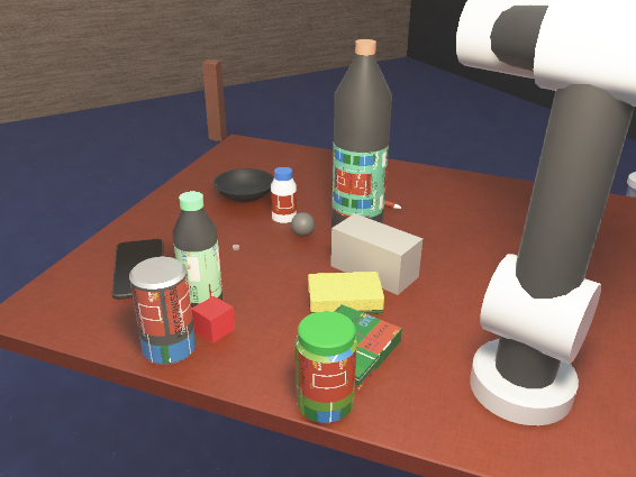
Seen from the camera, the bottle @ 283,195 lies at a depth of 1057 millimeters.
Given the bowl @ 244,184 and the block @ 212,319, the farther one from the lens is the bowl.
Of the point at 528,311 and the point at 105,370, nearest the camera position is the point at 528,311.
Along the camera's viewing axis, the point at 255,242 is 1026 millimeters out.
